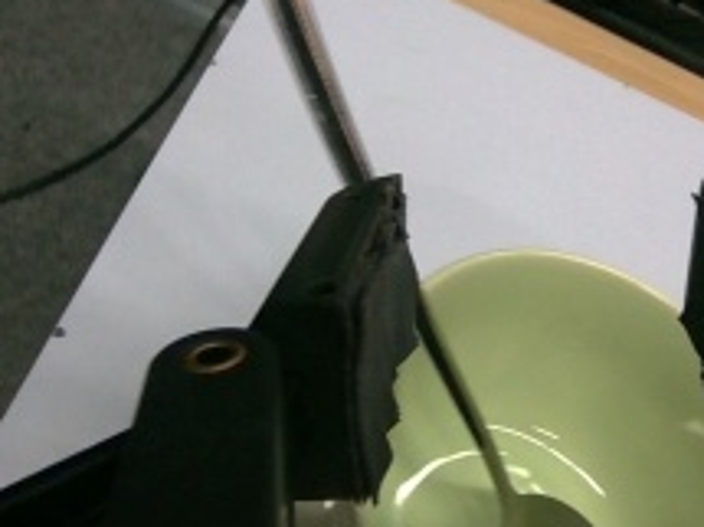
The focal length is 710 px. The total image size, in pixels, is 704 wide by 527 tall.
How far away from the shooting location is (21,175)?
0.970 meters

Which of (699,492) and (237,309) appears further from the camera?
(237,309)

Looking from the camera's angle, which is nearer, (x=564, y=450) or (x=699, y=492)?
(x=699, y=492)

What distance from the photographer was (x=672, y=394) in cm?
18.5

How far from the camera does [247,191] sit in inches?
9.66

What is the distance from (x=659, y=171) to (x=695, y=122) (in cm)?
7.2

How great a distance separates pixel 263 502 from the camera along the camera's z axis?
2.15 inches

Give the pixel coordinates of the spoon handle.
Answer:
[338,142]

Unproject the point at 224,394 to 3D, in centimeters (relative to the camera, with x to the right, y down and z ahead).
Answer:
(-1.1, 1.1, 6.7)

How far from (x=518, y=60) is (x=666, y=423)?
0.735 feet

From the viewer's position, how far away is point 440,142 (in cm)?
29.4

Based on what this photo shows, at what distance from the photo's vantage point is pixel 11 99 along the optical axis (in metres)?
1.034

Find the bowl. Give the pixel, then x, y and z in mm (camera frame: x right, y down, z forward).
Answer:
(577,410), at (64, 42, 197)

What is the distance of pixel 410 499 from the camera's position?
7.31 inches

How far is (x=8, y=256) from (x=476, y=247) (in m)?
0.771

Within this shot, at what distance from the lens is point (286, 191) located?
0.823 ft

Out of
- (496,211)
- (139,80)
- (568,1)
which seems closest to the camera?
(496,211)

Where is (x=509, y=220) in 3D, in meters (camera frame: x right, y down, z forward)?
(0.063, -0.017, 0.279)

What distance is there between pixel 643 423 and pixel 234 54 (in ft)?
0.661
